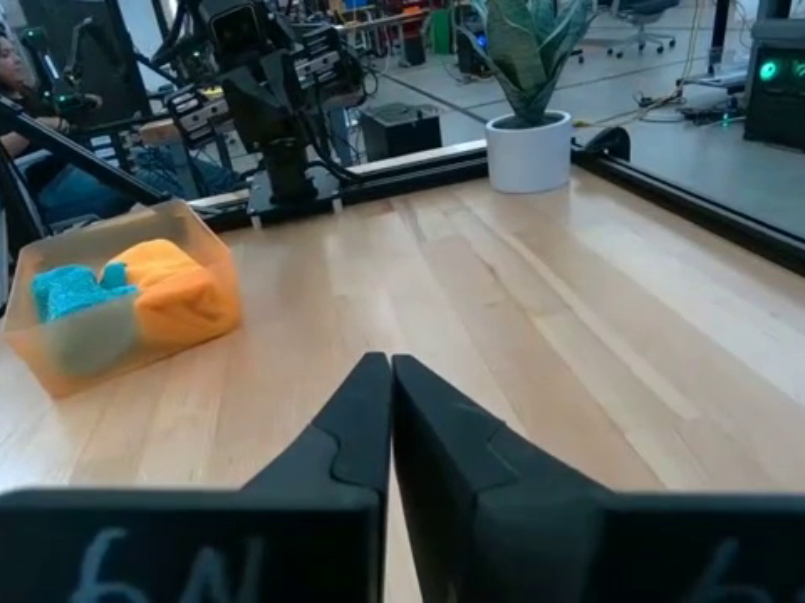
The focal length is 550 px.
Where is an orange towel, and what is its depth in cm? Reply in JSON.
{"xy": [186, 307], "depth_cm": 45.5}
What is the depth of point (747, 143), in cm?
265.3
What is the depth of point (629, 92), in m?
3.359
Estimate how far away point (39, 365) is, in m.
0.421
